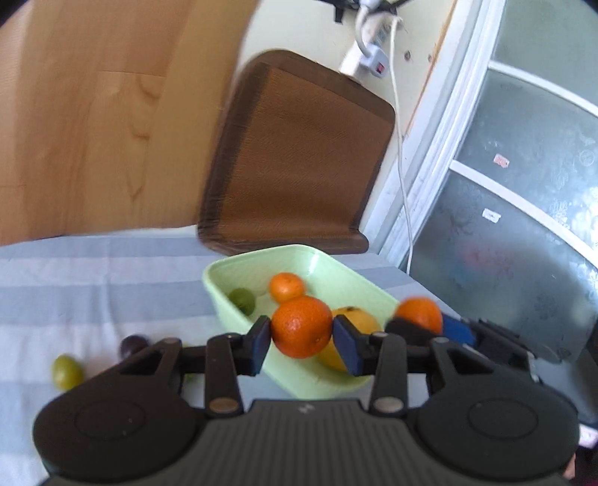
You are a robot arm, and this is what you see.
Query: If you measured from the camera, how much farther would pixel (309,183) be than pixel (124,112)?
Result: 232 mm
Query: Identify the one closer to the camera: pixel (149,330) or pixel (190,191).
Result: pixel (149,330)
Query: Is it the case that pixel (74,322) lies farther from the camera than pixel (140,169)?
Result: no
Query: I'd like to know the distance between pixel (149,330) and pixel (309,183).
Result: 366 mm
